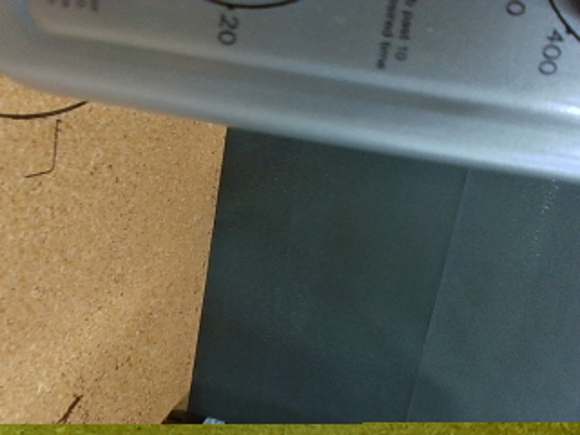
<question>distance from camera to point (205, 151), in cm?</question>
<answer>41.4 cm</answer>
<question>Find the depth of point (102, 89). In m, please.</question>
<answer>0.088 m</answer>
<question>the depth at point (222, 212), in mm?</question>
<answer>467 mm</answer>
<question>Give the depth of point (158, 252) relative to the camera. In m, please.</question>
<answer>0.368 m</answer>
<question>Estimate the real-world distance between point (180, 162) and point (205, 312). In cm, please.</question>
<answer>16.9 cm</answer>
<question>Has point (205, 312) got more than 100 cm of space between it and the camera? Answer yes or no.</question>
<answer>No</answer>
